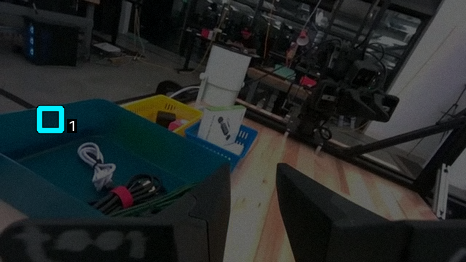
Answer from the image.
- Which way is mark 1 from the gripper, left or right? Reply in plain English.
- That's left.
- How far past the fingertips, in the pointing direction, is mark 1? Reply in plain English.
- About 8.6 in, forward only.
